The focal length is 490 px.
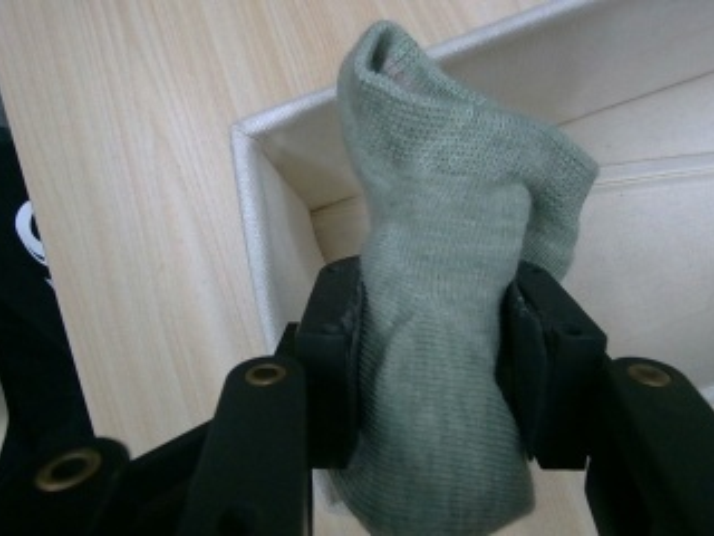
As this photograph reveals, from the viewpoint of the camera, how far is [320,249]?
213 millimetres

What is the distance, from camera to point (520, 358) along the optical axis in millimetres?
83

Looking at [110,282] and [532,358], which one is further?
[110,282]

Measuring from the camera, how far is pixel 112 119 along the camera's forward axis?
0.242m

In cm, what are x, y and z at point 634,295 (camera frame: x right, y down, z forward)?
(12.0, 1.2, 20.2)

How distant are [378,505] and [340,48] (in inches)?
8.37

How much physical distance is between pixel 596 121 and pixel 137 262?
8.65 inches

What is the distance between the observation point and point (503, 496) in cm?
7.4

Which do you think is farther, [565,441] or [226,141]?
[226,141]

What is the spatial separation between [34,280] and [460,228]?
300 millimetres

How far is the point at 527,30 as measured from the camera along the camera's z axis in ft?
0.399

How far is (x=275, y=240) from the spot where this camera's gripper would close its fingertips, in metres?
0.043

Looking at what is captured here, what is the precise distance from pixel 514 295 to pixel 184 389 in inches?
7.04

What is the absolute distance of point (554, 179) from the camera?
9.2 centimetres

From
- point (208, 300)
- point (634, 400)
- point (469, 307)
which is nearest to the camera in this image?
point (634, 400)

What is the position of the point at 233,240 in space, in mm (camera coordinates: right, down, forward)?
(-57, -13, 228)

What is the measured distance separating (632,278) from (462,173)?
156 millimetres

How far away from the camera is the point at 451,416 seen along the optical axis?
76mm

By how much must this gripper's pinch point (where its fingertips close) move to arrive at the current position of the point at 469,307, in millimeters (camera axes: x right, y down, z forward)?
(4, 0, -28)

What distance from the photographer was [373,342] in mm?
85

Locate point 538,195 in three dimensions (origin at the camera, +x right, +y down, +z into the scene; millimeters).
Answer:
(36, -14, 94)

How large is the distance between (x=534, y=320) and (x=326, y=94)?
76 mm

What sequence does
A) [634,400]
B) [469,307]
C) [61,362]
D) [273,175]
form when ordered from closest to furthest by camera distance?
1. [634,400]
2. [469,307]
3. [273,175]
4. [61,362]

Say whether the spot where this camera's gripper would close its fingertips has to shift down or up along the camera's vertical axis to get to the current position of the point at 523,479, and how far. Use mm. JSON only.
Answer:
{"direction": "down", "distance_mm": 28}

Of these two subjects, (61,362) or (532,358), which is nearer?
(532,358)

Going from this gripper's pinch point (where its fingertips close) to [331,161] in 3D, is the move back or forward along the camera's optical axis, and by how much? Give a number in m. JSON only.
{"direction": "forward", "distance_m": 0.050}

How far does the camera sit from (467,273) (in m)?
0.085
